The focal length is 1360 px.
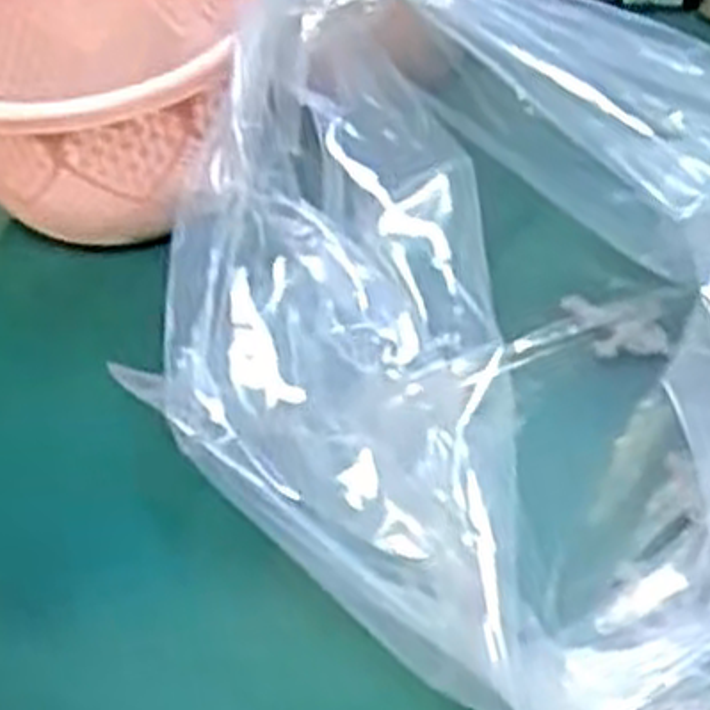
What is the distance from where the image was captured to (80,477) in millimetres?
479

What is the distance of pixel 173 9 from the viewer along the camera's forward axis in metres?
0.608

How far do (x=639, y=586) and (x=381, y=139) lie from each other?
5.79 inches

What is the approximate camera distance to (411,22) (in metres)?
0.388

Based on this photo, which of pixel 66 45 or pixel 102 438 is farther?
pixel 66 45

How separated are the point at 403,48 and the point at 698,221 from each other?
0.394 ft

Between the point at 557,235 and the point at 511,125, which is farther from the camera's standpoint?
the point at 557,235

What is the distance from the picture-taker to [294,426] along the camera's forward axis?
0.380m

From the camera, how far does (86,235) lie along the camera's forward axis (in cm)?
57.2

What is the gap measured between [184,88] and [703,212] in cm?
23.7

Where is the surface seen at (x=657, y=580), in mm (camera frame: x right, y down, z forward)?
(86, 65, 383)

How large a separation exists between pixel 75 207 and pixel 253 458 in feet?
0.698

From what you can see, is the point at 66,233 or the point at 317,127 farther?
the point at 66,233

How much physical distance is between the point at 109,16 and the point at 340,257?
289 mm

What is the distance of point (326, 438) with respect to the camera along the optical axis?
37.9 cm

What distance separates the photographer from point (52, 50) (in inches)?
23.94

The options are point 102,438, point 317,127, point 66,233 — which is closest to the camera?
point 317,127

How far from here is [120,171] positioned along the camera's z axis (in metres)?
0.533

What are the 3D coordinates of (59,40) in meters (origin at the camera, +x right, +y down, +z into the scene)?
(-0.127, -0.136, 0.603)

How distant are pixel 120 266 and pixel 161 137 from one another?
0.073 m

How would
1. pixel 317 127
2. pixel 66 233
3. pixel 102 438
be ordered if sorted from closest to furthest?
pixel 317 127 < pixel 102 438 < pixel 66 233

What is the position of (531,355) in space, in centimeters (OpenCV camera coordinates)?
(6.5, 0.0, 49.5)

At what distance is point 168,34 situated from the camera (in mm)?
622
